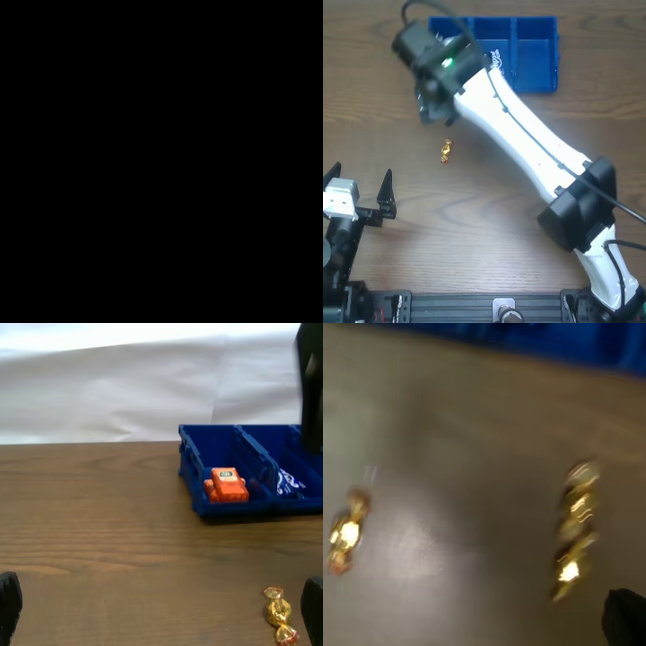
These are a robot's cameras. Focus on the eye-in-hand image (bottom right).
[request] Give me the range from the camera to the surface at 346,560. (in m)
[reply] 0.257 metres
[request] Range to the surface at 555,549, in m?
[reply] 0.291 metres
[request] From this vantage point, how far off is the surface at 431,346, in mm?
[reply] 250 millimetres
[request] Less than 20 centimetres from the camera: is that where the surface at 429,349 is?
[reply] No
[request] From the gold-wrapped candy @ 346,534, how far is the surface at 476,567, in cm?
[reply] 9.9 centimetres
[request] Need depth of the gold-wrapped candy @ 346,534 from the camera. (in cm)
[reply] 25.4 centimetres
